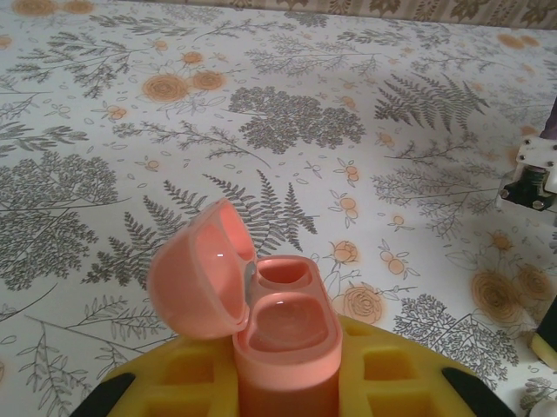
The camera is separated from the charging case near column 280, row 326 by 6.8 centimetres.
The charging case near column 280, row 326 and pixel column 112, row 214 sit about 20.4 centimetres from each other.
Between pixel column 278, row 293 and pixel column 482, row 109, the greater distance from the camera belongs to pixel column 482, row 109.
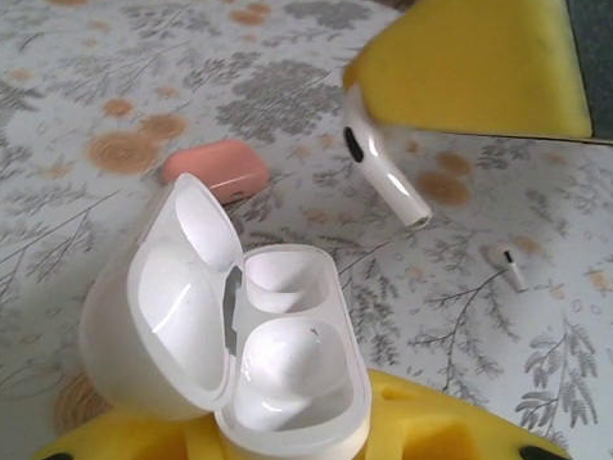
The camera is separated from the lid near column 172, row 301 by 6.6 centimetres.
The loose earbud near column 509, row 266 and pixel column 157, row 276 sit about 27.9 centimetres from each other.
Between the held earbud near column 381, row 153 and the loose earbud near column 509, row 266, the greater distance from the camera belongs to the loose earbud.
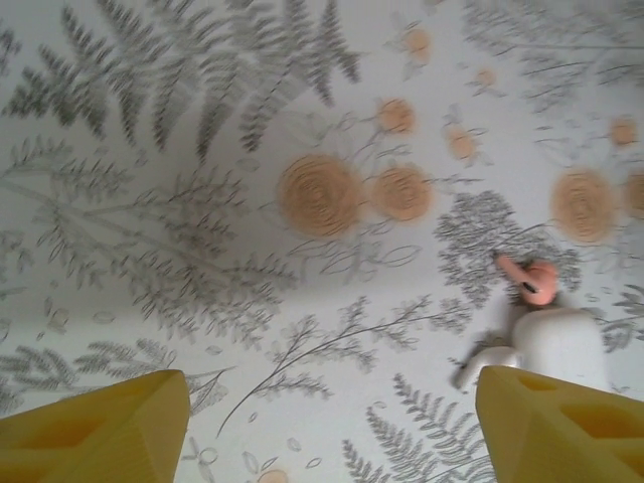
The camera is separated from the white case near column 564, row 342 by 18.2 centimetres.
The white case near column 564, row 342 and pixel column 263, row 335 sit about 14.0 centimetres from each other.
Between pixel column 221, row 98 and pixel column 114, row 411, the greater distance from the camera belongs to pixel column 221, row 98.
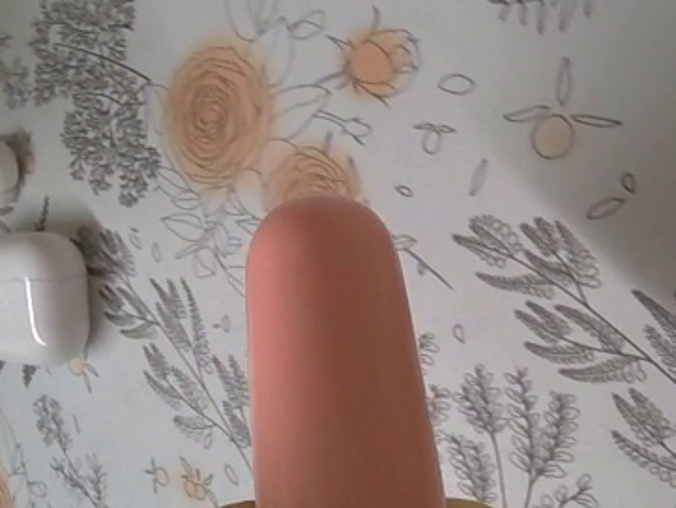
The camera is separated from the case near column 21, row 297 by 23.5 centimetres.
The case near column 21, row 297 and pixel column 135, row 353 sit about 4.1 centimetres from each other.
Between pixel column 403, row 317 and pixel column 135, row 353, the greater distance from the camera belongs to pixel column 135, row 353.
